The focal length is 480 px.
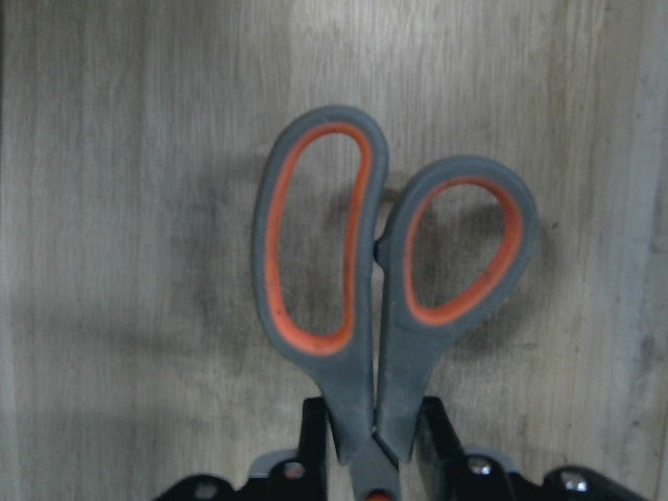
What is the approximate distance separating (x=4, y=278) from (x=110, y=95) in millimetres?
80

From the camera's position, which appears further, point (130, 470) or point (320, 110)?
point (130, 470)

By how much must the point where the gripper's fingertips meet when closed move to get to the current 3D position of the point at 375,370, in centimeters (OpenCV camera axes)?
(0.2, -1.5, 1.7)

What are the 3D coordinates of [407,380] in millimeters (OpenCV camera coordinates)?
(22, 38, 145)

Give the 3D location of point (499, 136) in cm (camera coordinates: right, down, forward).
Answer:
(5.3, -3.8, 15.8)

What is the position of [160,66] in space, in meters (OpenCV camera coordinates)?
(-0.059, -0.063, 0.164)

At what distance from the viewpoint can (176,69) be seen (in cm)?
16.4

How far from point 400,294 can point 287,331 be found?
36 mm

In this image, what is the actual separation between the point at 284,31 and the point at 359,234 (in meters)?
0.07

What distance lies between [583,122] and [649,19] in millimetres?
35

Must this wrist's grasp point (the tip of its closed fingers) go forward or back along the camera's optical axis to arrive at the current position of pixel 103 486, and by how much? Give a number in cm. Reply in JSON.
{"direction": "forward", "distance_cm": 2.7}

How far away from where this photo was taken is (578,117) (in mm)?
154

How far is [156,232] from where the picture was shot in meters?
0.17

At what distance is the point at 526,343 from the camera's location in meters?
0.17

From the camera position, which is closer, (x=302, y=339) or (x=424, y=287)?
(x=302, y=339)

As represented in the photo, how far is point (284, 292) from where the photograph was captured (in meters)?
0.17

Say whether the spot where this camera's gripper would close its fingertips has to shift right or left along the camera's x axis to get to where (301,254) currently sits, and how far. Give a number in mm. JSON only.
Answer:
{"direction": "left", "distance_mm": 24}

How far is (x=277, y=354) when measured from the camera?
0.18 meters

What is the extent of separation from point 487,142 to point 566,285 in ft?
0.18

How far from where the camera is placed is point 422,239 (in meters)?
0.17

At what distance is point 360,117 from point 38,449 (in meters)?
0.18

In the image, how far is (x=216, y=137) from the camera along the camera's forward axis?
0.544 feet

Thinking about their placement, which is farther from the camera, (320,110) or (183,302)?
(183,302)

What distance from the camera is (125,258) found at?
0.573ft

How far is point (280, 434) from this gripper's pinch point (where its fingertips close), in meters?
0.04
